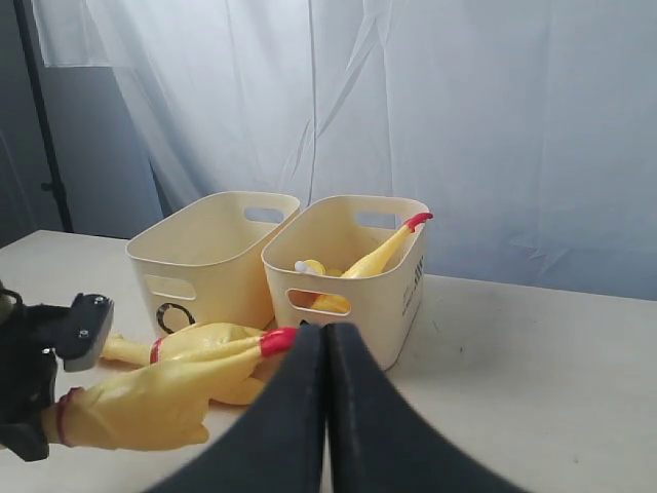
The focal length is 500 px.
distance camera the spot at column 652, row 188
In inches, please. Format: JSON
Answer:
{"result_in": 29.9}
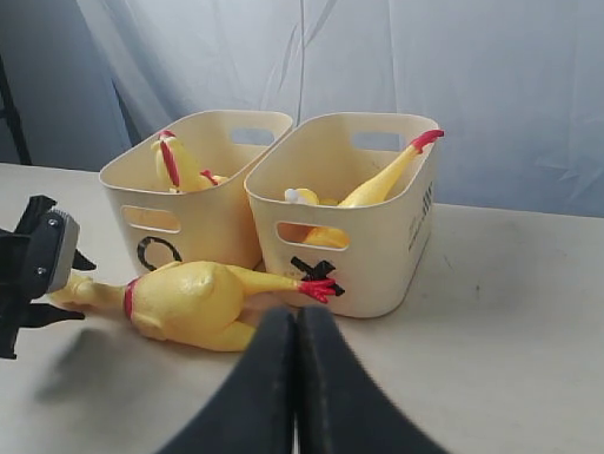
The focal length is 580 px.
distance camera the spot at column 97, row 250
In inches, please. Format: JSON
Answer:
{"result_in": 32.1}
